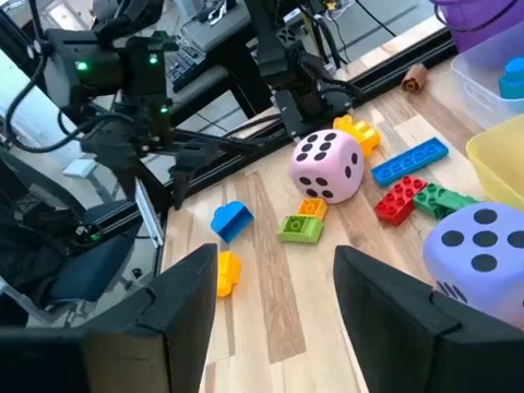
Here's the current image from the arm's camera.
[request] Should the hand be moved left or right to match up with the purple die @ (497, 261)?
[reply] right
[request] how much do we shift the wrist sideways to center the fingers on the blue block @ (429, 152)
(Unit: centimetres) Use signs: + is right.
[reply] +23.2
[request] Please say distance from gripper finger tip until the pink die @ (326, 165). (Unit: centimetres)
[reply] 37.4
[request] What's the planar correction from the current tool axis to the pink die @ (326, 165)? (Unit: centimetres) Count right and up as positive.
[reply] [+9.6, -6.7]
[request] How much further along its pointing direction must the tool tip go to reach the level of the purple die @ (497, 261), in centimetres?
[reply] 14.1
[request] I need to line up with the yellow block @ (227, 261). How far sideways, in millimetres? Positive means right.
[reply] -36
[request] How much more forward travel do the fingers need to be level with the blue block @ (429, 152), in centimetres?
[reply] 36.3
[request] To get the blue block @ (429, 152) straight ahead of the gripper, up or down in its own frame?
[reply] down
